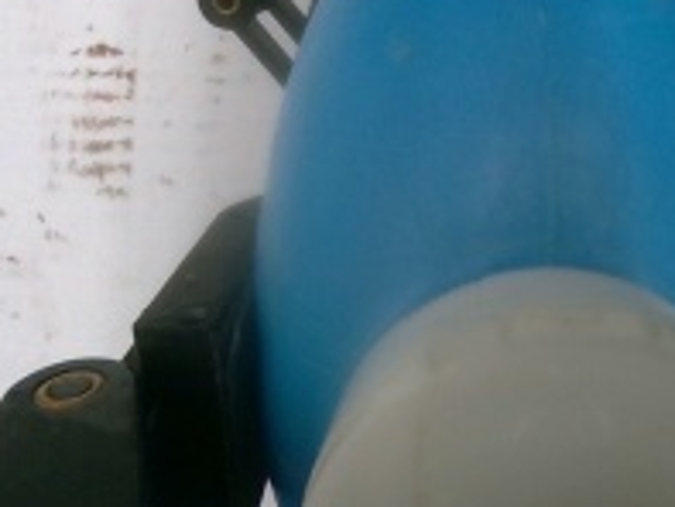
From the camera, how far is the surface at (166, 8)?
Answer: It's roughly 13.7 inches from the lens.
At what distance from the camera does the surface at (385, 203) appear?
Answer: Roughly 2.5 inches.
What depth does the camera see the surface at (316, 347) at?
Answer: Looks like 2.7 inches.
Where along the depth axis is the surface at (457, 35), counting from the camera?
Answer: Around 2.4 inches.
